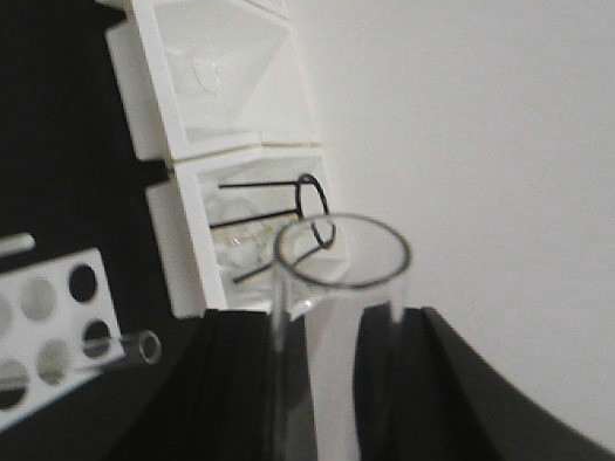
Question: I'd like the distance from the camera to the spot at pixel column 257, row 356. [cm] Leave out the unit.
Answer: 10.2

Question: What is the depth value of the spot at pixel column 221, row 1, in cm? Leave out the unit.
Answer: 52.2

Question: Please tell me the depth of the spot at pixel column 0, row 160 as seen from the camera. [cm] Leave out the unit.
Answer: 38.4

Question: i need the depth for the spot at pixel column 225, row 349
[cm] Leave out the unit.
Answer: 10.3

